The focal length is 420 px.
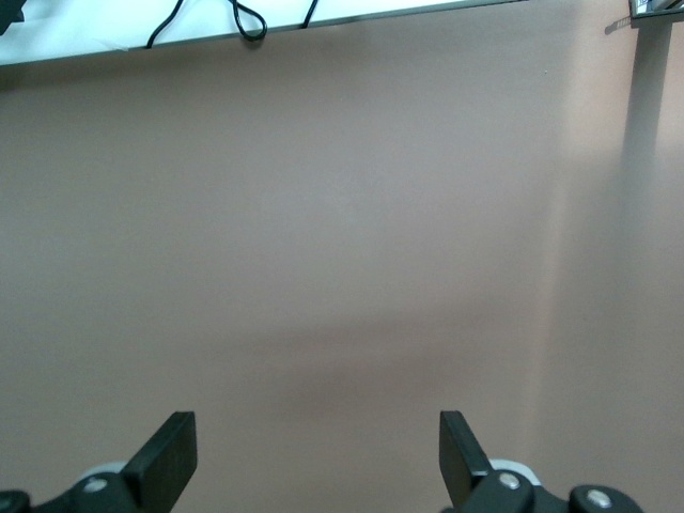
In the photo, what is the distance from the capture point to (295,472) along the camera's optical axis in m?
0.61

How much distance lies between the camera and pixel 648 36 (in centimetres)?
59.4

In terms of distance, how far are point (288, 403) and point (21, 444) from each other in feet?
1.32

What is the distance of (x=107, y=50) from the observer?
1.992 feet

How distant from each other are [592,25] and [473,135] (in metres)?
0.23

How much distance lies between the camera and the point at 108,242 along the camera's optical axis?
60.6cm

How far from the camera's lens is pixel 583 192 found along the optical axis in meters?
0.60

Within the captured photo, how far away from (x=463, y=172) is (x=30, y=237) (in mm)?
645

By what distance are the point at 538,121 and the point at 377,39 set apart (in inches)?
10.32

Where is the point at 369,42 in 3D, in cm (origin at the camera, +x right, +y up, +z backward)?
(3.5, 31.9, -60.0)

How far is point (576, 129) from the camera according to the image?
1.958ft

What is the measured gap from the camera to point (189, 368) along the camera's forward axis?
1.993 ft

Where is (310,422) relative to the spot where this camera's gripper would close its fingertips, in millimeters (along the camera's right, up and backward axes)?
(-41, -175, -443)

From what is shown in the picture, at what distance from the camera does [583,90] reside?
0.60 m

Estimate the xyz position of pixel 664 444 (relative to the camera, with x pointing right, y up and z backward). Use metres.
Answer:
(0.466, -0.268, -0.602)

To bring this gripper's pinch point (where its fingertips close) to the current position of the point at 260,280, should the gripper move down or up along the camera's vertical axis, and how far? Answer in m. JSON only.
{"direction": "up", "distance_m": 0.034}

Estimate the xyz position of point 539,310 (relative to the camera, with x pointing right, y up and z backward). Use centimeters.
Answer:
(28.2, -7.2, -60.1)

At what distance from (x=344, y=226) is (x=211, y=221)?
19.5 centimetres

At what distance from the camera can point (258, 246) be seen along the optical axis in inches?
23.76

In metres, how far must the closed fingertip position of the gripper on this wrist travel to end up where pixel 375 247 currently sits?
0.45

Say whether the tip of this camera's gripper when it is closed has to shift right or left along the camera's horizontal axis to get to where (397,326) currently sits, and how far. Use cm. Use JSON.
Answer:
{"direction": "right", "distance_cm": 8.5}

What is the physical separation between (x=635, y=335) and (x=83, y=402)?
819 millimetres
